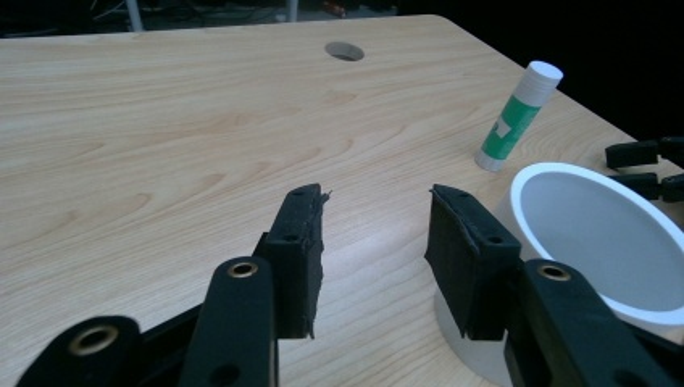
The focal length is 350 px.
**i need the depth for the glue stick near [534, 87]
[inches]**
Estimated at 10.3 in.

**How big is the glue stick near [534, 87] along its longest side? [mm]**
About 98 mm.

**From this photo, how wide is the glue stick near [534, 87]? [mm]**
I'd put it at 23 mm.

